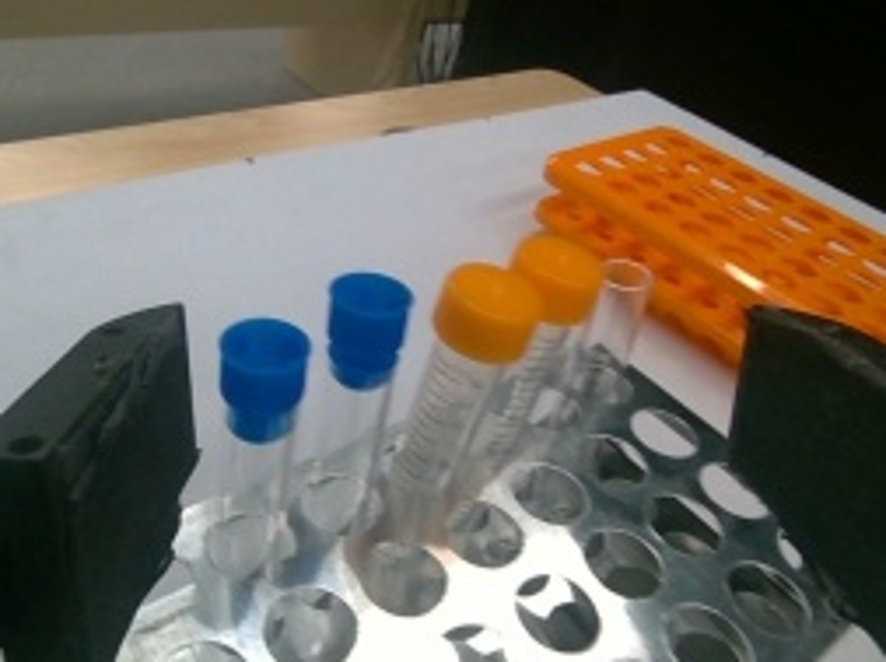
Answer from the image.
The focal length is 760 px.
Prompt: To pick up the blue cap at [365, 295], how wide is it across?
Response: Around 14 mm.

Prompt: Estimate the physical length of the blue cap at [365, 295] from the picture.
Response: Around 22 mm.

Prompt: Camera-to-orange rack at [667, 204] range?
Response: Around 387 mm.

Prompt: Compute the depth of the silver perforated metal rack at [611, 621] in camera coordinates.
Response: Around 161 mm.

